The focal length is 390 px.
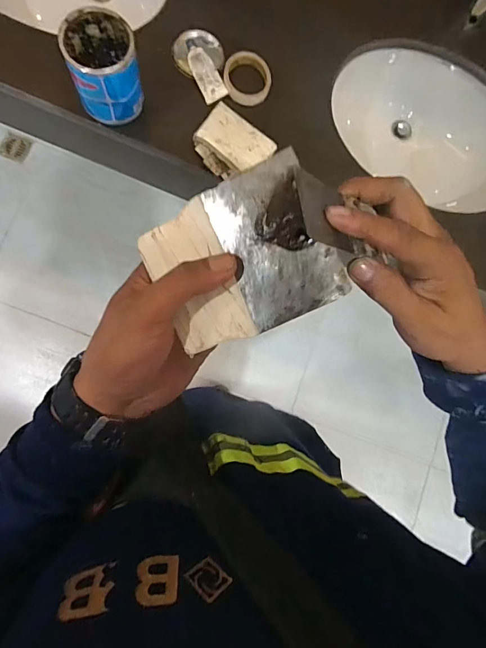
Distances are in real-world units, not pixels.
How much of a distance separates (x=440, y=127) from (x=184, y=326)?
1018 millimetres

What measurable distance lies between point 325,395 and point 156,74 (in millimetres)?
1186

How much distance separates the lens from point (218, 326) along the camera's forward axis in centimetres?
23.8

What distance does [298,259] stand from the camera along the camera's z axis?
0.225 metres

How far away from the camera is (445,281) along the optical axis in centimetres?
25.2

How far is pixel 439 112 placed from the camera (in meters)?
0.947

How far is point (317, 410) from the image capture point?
154.9 cm

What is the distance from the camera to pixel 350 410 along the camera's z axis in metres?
1.515

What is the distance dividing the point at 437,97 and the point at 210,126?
592 mm

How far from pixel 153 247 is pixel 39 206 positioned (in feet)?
4.921

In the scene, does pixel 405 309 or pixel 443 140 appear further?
pixel 443 140

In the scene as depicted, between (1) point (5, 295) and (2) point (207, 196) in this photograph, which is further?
(1) point (5, 295)

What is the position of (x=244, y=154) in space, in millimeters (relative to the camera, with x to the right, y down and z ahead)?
(3, -304, 706)

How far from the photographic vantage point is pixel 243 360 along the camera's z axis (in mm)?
1503

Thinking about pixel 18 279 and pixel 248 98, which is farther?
pixel 18 279

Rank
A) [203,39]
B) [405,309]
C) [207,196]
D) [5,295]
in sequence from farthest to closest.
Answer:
[5,295] > [203,39] > [405,309] > [207,196]

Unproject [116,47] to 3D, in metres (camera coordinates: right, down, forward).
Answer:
(-0.211, -0.460, 0.652)

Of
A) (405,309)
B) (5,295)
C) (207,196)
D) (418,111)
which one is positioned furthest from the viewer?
(5,295)

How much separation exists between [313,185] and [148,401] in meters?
0.169

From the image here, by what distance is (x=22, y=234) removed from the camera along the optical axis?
1461 millimetres

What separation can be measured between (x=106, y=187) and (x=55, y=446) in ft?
4.709

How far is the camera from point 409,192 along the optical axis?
0.840 ft

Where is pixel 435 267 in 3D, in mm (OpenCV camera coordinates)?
(121, -36, 246)
